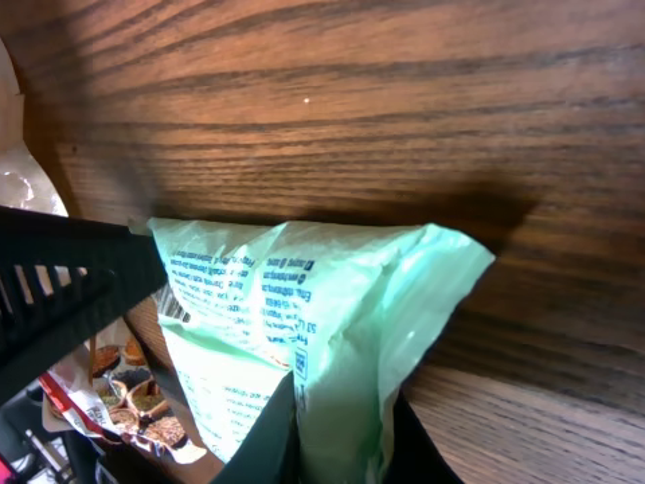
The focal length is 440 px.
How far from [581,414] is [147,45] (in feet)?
0.405

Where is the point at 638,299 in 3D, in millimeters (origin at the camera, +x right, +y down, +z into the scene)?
(46, 8, 61)

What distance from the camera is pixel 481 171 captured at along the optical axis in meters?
0.067

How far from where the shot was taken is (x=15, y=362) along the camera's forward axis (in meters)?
0.117

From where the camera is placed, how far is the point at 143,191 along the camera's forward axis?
0.482 ft

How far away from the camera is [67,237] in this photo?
12.1 centimetres

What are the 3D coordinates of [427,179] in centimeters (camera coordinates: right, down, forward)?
(1.8, -1.1, 7.4)

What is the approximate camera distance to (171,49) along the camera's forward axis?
0.102 m

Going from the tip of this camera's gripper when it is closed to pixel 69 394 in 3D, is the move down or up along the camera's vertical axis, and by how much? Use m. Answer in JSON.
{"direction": "down", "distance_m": 0.038}

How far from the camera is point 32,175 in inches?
7.03

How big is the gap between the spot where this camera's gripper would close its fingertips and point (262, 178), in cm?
5.4

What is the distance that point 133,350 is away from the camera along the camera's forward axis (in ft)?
0.758

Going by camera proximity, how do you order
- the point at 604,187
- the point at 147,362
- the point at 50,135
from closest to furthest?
the point at 604,187 → the point at 50,135 → the point at 147,362

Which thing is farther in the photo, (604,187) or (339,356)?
(339,356)

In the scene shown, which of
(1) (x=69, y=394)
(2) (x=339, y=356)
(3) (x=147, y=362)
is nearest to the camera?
(2) (x=339, y=356)

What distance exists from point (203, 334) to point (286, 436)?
0.061 m

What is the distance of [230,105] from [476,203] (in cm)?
5.8

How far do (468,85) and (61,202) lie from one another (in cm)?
18.3

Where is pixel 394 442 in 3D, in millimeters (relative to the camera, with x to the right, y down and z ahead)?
(11, 30, 65)

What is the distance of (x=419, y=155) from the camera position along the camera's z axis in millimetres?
73

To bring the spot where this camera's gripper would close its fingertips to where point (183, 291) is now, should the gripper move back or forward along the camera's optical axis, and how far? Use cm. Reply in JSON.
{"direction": "forward", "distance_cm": 2.7}

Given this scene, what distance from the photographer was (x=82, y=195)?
0.184 meters

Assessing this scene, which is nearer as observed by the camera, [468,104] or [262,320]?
[468,104]

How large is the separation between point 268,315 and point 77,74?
0.102 meters

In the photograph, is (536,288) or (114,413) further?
(114,413)

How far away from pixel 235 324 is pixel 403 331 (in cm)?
4.5

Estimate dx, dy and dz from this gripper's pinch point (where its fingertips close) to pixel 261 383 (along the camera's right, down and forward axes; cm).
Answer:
(-2.0, 0.0, 1.2)
